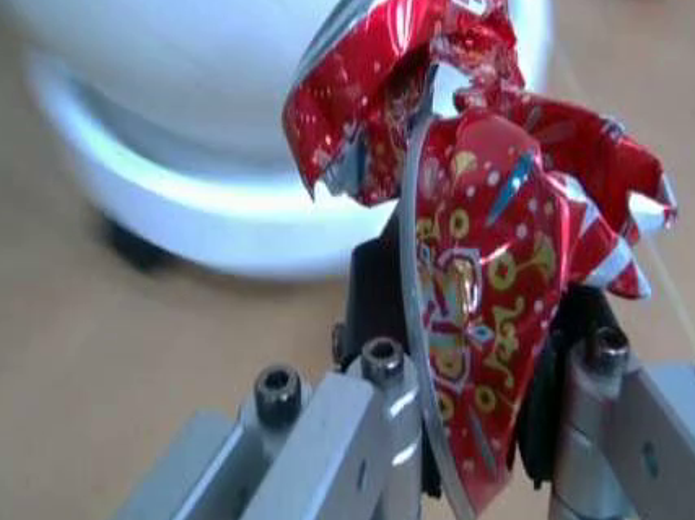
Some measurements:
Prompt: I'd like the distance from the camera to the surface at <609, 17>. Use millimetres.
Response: 574

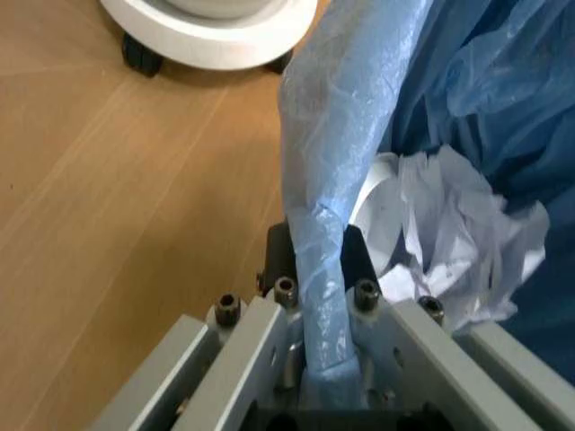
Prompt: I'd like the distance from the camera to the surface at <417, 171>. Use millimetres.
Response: 183

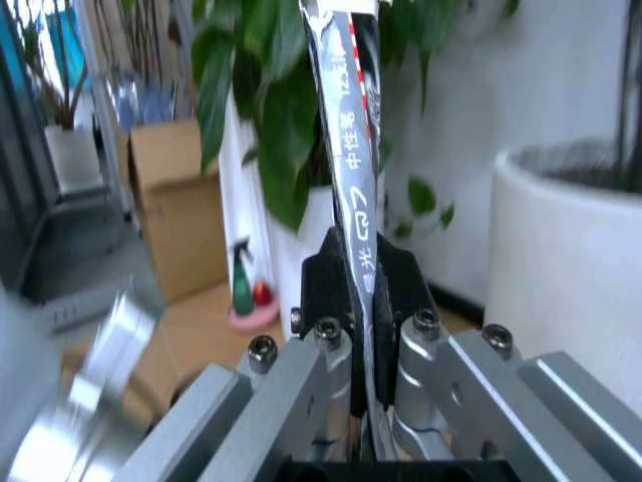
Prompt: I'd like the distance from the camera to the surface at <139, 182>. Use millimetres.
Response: 1197

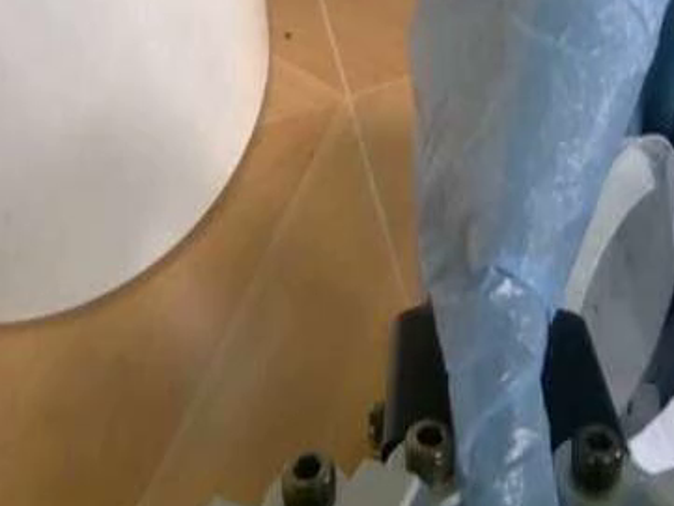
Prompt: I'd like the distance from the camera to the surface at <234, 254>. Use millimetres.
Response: 435

